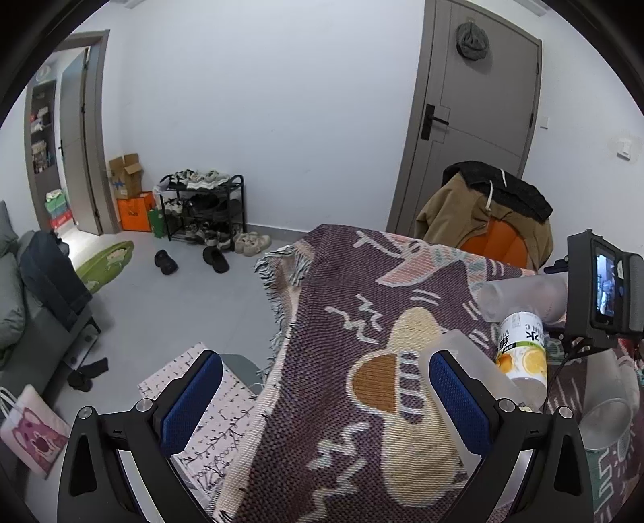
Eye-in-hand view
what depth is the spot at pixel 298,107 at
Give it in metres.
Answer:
Somewhere near 1.24 m.
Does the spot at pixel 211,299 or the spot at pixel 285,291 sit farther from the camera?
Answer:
The spot at pixel 211,299 is further away.
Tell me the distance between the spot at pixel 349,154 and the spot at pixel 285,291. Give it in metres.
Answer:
They're about 1.33 m apart.
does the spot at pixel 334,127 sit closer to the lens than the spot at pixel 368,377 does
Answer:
no
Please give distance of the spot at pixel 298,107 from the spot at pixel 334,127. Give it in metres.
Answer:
Roughly 0.26 m.
